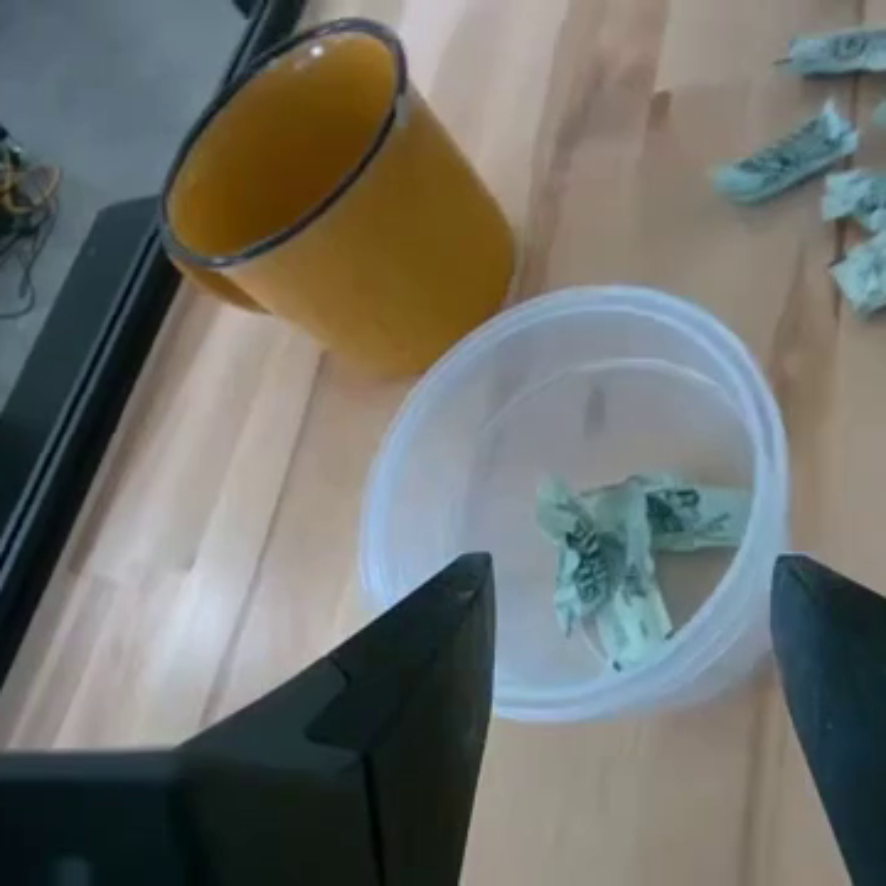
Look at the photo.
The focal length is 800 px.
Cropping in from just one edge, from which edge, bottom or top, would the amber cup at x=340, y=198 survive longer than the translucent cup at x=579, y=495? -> bottom
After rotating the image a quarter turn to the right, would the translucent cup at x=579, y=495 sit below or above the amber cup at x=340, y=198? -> below
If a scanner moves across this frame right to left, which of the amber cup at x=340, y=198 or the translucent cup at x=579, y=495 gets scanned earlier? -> the translucent cup
